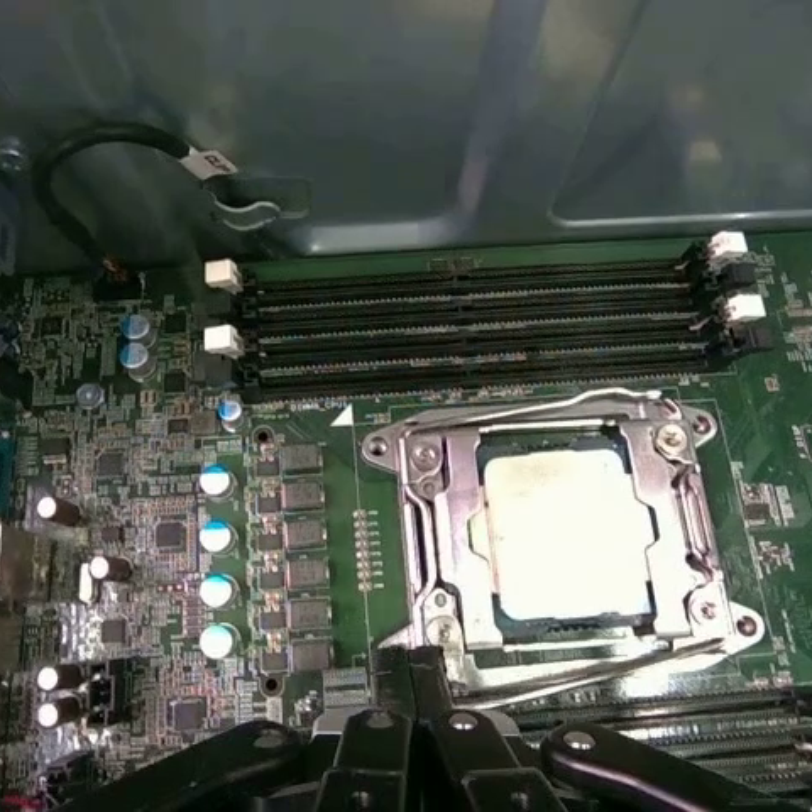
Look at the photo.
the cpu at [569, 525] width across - 5cm.
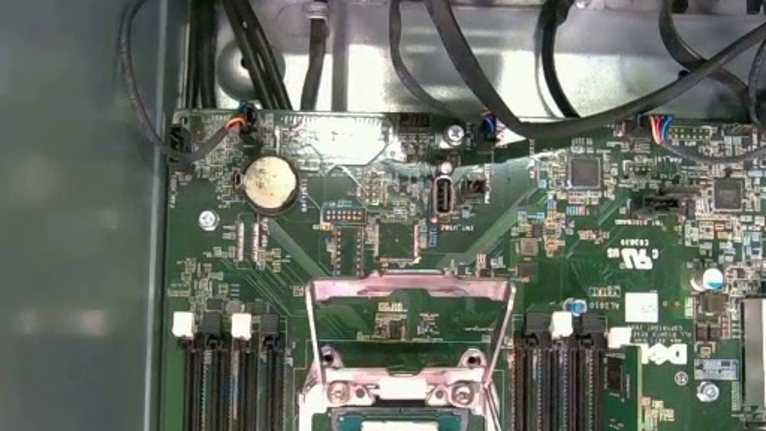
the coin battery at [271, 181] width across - 2cm.
